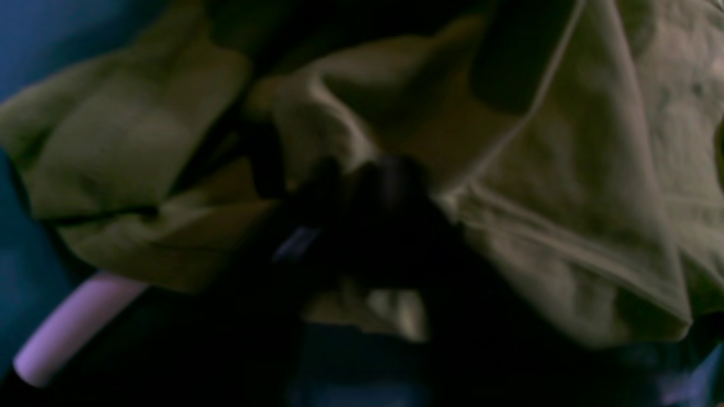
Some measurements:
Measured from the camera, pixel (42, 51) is 96 mm away.
